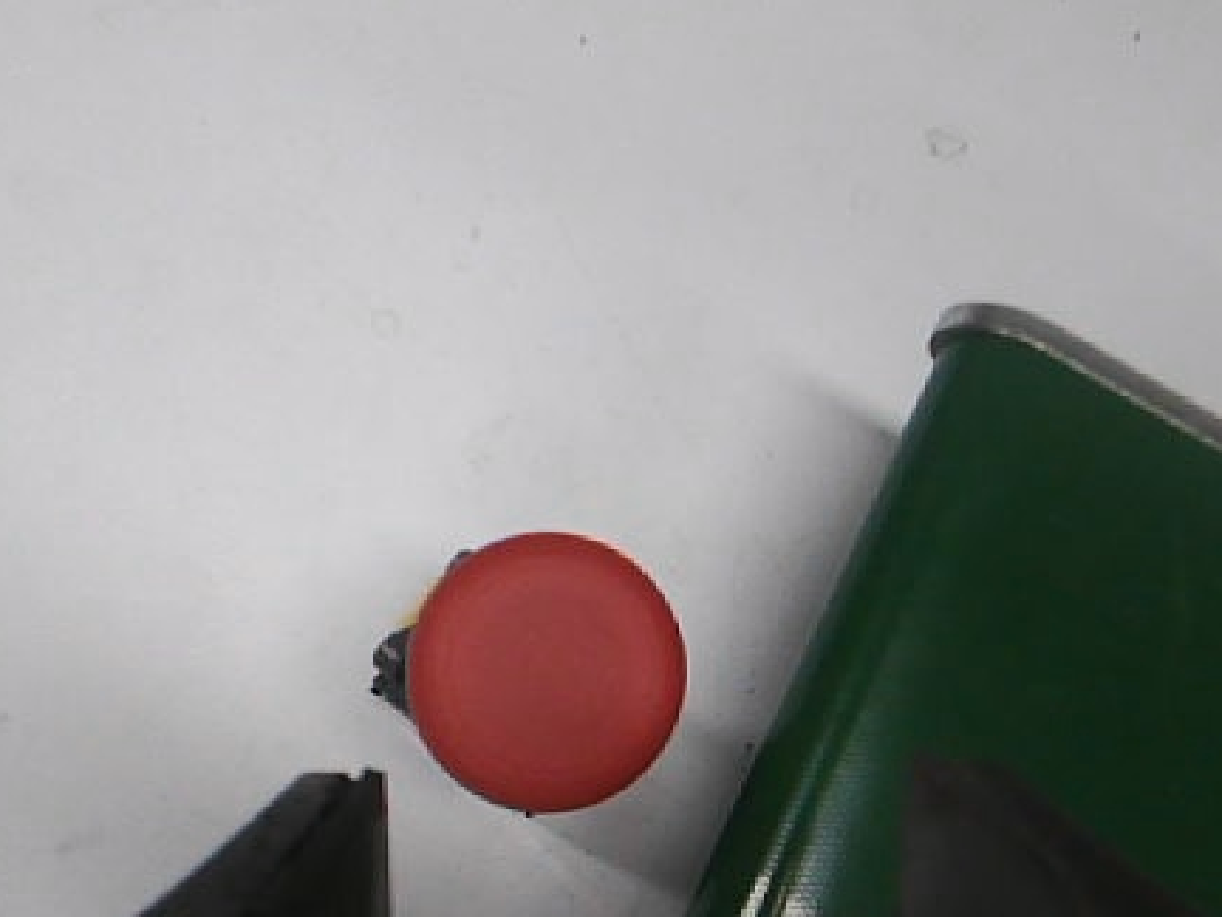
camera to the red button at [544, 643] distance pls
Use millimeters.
Close to 187 mm.
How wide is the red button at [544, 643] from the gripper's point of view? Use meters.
0.038 m, roughly.
